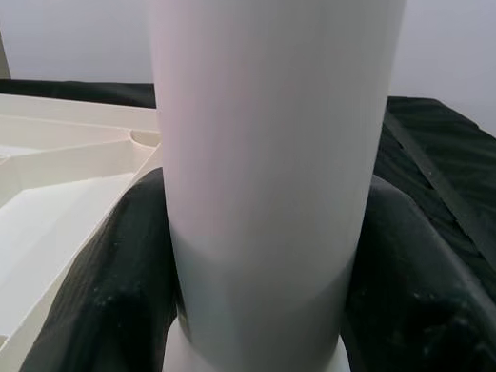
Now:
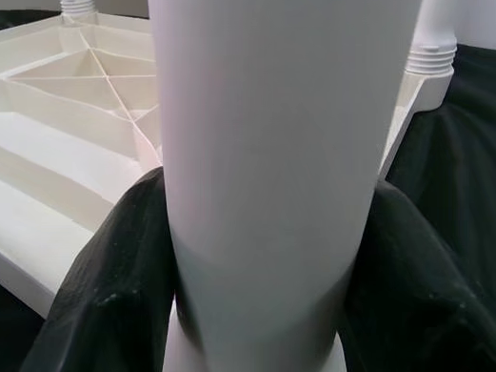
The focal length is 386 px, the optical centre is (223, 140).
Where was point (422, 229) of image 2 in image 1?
on the gripper
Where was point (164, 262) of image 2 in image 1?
on the gripper
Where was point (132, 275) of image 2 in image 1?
on the gripper
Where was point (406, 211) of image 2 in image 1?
on the gripper
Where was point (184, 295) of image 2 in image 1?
on the gripper
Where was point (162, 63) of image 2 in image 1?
moved
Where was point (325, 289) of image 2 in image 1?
on the gripper
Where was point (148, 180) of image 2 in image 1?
on the gripper
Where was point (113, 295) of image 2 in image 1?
on the gripper
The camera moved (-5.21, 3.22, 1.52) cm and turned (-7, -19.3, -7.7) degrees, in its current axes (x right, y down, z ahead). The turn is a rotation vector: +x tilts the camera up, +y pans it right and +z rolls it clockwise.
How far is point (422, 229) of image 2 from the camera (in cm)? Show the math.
In image 1: it moves with the camera, so can't triangulate
Depth by eye ≈ 6.2 cm
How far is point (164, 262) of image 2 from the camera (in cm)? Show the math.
In image 1: it moves with the camera, so can't triangulate
Depth by eye ≈ 6.4 cm
